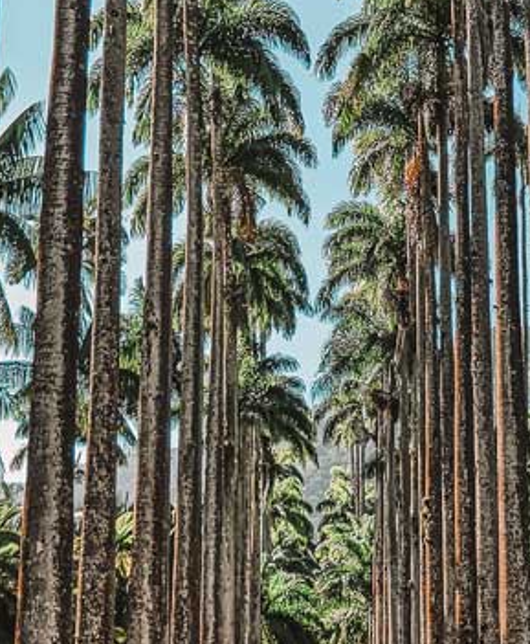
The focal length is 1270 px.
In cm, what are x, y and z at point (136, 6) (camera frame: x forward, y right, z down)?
(2972, -297, -735)

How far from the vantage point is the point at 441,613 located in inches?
1208

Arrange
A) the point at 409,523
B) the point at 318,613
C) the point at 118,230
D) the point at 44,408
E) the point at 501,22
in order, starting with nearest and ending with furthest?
the point at 44,408, the point at 118,230, the point at 501,22, the point at 409,523, the point at 318,613

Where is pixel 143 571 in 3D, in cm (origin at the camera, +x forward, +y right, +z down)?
(1998, -187, 389)

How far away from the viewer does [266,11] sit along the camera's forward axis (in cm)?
2948

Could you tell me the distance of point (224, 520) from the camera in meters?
34.7

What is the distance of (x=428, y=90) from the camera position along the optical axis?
33.3 metres

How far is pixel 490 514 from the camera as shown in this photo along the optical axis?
74.1ft

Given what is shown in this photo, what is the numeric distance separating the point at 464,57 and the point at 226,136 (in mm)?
9480

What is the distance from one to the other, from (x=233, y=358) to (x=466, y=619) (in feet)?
59.1

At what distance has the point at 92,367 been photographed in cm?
1717

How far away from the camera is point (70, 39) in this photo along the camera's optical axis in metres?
14.8

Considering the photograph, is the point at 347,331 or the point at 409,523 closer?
the point at 409,523

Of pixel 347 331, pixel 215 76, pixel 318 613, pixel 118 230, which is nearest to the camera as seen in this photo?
pixel 118 230

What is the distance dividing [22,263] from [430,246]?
12361 millimetres

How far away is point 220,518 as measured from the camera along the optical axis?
3369cm

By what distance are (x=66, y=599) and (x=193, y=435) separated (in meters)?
13.1

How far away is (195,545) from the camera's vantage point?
2784cm

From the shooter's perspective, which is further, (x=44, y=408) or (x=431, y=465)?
(x=431, y=465)

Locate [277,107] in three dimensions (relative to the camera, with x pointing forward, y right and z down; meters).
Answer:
(29.70, 0.31, -5.03)

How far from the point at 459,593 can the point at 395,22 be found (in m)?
13.6

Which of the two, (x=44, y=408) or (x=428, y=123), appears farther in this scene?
(x=428, y=123)

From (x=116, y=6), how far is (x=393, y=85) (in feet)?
56.3
